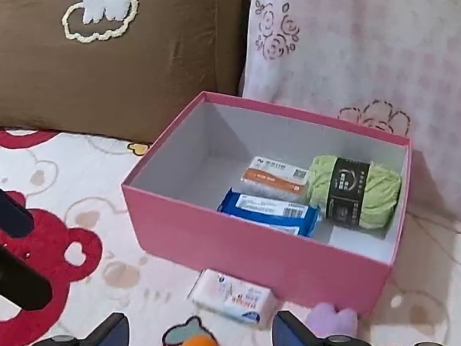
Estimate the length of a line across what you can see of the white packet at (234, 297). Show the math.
Actual span ~ 4.2 cm
Edges: (228, 318), (240, 279)
Span in the image = sqrt((240 - 228)**2 + (318 - 279)**2) = 41 px
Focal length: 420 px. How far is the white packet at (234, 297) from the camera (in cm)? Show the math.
Depth = focal length * actual span / span in the image = 420 * 4.2 / 41 = 43.0 cm
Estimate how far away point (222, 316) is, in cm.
41.8
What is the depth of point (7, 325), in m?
0.43
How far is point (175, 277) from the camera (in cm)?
45.5
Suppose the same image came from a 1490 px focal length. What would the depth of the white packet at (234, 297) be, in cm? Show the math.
Depth = focal length * actual span / span in the image = 1490 * 4.2 / 41 = 152.6 cm
